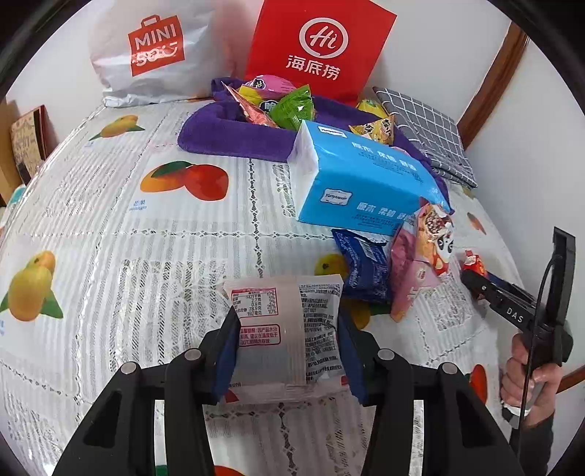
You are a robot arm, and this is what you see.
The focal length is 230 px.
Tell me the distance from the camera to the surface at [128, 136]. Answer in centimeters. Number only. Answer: 19.8
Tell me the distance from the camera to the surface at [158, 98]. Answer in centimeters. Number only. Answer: 26.0
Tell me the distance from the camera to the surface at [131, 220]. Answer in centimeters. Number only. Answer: 14.1
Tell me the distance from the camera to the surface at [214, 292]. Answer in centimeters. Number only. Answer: 13.2
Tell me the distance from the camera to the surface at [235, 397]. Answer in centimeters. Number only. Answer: 9.6
